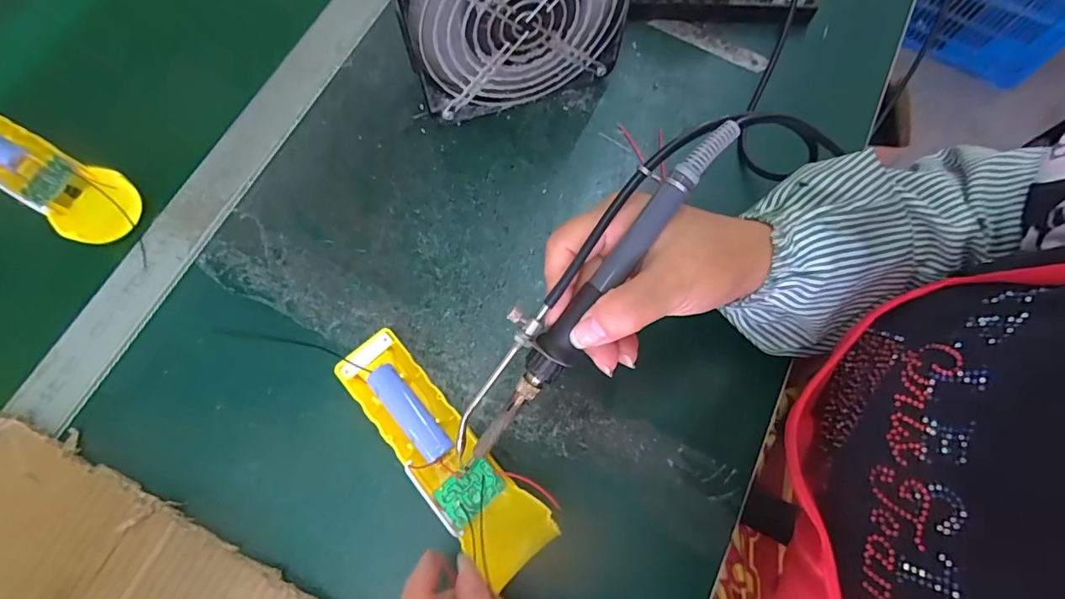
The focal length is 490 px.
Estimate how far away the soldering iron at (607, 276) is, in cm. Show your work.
Edges: (733, 119), (471, 462)
True size across the line of sight ≈ 20.8 cm
Size in pixels = sqrt((733 - 471)^2 + (462 - 119)^2) = 432 px
Distance = focal length * true size / size in pixels = 490 * 20.8 / 432 = 23.6 cm
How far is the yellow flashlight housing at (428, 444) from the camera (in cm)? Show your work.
Edges: (360, 344), (529, 561)
True size across the line of sight ≈ 16.2 cm
Size in pixels = sqrt((529 - 360)^2 + (561 - 344)^2) = 275 px
Distance = focal length * true size / size in pixels = 490 * 16.2 / 275 = 28.9 cm
